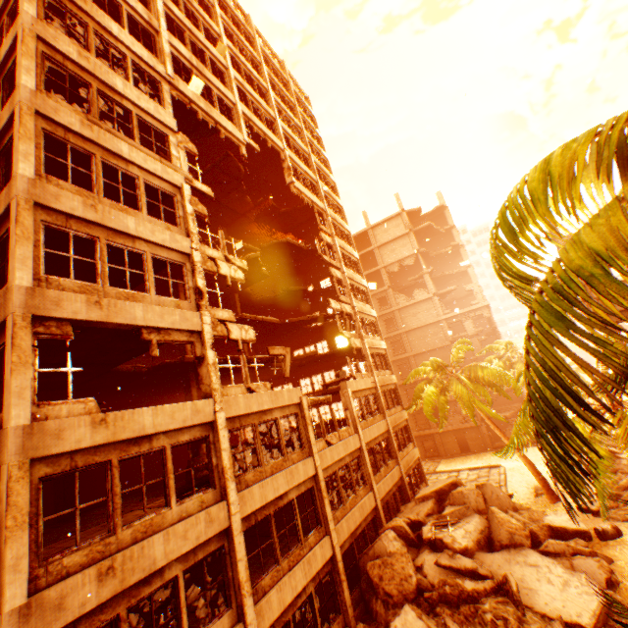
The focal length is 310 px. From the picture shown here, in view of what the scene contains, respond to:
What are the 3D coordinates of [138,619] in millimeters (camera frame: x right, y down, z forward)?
(-5600, 9772, 10039)

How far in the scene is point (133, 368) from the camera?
49.6 ft

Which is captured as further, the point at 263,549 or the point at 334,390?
the point at 334,390

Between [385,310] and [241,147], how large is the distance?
94.6ft

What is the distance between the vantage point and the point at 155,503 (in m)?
12.0

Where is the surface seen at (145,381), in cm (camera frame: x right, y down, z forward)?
(-974, 389, 1817)

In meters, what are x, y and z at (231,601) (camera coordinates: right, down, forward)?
(-2.28, 7.88, 8.62)

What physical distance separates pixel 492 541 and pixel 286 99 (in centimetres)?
3478

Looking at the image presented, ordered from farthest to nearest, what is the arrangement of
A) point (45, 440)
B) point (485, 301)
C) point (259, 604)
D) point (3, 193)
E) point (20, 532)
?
point (485, 301), point (259, 604), point (3, 193), point (45, 440), point (20, 532)

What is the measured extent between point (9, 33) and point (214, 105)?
8585 millimetres

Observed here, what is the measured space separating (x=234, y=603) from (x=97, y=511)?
339 inches

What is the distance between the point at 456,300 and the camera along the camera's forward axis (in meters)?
44.9

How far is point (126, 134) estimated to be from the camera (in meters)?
16.5

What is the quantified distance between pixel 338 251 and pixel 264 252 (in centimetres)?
599

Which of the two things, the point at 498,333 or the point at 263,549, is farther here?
the point at 498,333

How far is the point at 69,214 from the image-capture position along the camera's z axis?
8422 mm

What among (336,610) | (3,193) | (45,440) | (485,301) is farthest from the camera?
(485,301)

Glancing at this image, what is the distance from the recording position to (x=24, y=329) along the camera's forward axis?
22.1 ft

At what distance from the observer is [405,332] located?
40531mm

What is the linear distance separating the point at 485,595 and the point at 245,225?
1026 inches

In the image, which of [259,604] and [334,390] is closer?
[259,604]

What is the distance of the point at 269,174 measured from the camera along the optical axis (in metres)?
25.7

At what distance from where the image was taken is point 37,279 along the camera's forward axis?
24.1ft
